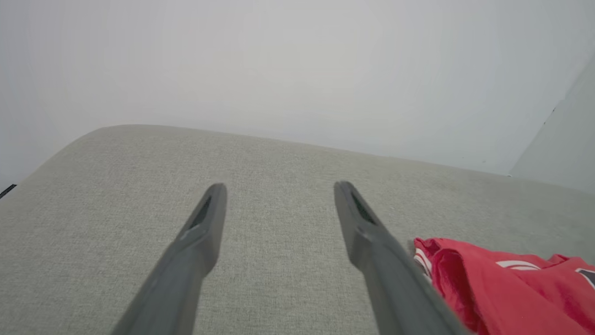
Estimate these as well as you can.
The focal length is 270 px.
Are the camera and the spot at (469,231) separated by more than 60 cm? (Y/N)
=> N
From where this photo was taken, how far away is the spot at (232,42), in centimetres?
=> 53.2 cm
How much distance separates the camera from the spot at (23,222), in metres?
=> 0.248 m
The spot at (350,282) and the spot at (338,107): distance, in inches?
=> 17.9 in
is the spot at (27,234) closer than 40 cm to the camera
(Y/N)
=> Y
